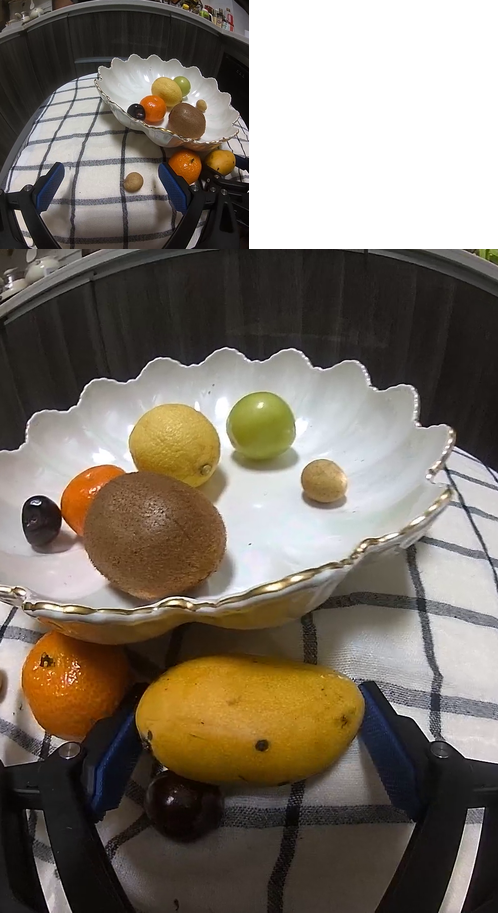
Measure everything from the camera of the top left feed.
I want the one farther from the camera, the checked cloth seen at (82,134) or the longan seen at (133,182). The checked cloth
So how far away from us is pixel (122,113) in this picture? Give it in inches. Roughly 5.0 inches
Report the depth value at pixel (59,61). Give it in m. Roughly 0.667 meters
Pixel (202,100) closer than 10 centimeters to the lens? Nope
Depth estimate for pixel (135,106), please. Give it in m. Roughly 0.168 meters
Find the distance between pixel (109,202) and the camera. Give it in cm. Roughly 11.6 centimeters
